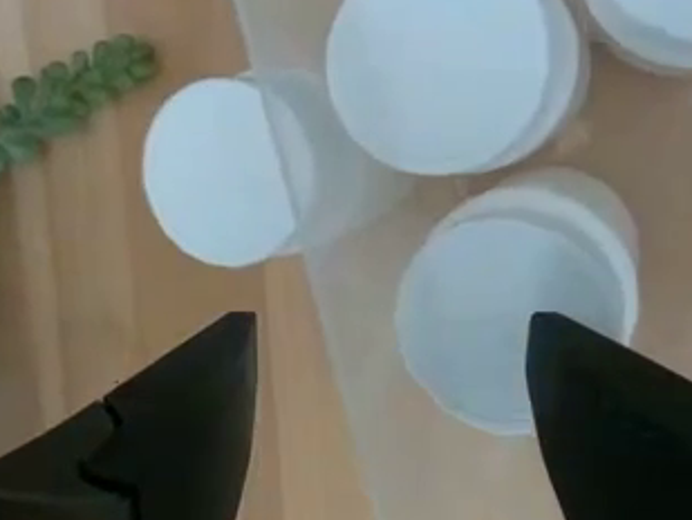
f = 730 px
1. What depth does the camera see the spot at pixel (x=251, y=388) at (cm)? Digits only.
9.9
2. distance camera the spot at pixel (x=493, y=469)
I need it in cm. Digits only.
20.1
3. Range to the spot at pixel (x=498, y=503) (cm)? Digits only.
20.3
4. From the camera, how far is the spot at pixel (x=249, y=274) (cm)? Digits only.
21.4
